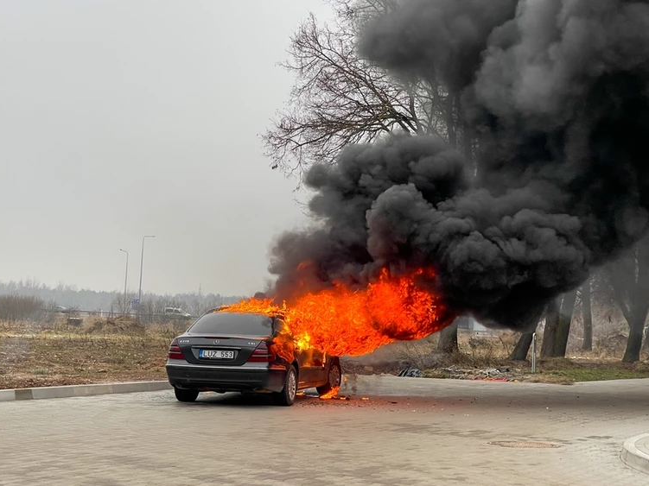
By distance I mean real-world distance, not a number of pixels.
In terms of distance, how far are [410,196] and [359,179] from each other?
171 centimetres

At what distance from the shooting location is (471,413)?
14.1m

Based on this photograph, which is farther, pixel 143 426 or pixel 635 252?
pixel 635 252

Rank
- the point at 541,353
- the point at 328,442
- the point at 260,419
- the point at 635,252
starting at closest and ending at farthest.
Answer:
1. the point at 328,442
2. the point at 260,419
3. the point at 635,252
4. the point at 541,353

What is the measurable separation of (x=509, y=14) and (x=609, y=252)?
5654 mm

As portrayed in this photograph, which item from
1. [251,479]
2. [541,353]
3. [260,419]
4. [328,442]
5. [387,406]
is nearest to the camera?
[251,479]

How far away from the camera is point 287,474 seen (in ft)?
24.8

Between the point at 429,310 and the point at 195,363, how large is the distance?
4.94 meters

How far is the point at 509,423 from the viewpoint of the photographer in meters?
12.8

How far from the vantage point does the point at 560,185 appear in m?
16.2

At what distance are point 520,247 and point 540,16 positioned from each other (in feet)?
15.5

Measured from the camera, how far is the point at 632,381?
989 inches

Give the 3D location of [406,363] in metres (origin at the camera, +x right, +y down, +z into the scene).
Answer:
(2.65, 3.91, 26.39)

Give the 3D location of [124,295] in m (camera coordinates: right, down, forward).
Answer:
(-14.36, 3.78, 58.93)

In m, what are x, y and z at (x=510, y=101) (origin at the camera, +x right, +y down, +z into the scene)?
(3.75, -2.86, 16.45)

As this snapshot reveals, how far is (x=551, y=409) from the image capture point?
1545cm

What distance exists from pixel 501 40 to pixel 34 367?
1262 centimetres

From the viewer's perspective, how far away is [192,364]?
534 inches

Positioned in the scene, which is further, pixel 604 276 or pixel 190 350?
pixel 604 276

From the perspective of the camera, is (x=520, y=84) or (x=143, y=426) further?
(x=520, y=84)

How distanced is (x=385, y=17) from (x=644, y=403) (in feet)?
34.4

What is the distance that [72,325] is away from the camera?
4608cm

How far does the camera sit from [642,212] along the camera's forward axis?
16555 millimetres
